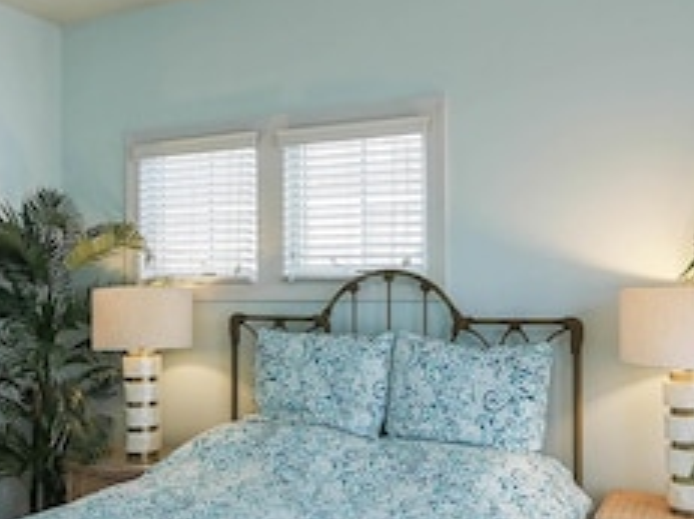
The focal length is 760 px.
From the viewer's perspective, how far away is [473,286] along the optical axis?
3.28 m

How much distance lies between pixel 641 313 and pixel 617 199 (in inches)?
24.9

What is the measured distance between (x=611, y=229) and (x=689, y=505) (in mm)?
1077

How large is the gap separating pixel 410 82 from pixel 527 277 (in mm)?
1013

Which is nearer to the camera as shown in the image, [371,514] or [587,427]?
[371,514]

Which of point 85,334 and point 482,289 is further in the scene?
point 85,334

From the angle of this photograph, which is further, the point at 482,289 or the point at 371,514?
the point at 482,289

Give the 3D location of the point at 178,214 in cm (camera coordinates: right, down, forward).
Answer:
(-87, -23, 396)

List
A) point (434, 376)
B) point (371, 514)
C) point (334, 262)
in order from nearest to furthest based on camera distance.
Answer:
point (371, 514), point (434, 376), point (334, 262)

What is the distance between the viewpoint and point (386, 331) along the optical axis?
11.2 ft

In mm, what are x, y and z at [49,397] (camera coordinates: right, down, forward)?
(-1451, 680, 3680)

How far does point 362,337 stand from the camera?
3208 mm

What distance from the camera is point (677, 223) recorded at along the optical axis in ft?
9.68

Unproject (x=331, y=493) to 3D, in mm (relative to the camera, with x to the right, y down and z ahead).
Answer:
(-52, 801, 2564)

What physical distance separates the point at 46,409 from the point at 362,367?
1658 mm

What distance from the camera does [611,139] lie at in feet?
10.1

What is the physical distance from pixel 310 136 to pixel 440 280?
35.9 inches

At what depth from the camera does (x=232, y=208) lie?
3805mm

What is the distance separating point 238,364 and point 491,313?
4.16 feet

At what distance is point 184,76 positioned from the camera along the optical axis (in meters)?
3.96

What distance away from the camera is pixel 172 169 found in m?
3.98

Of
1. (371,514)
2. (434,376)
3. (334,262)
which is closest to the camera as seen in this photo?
(371,514)

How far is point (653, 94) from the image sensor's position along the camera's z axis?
3.03 m
